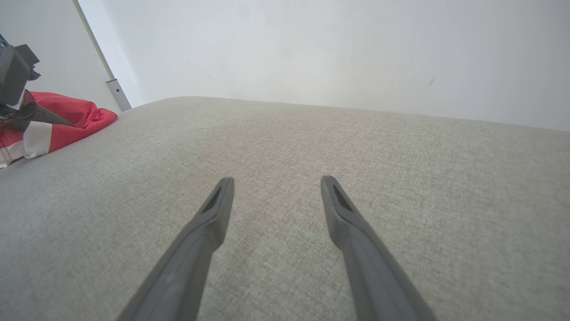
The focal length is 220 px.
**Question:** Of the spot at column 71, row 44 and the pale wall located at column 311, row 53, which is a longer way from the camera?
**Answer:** The spot at column 71, row 44.

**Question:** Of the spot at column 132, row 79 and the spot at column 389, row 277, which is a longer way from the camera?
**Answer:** The spot at column 132, row 79.

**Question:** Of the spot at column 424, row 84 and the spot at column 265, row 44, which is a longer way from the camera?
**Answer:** The spot at column 265, row 44.

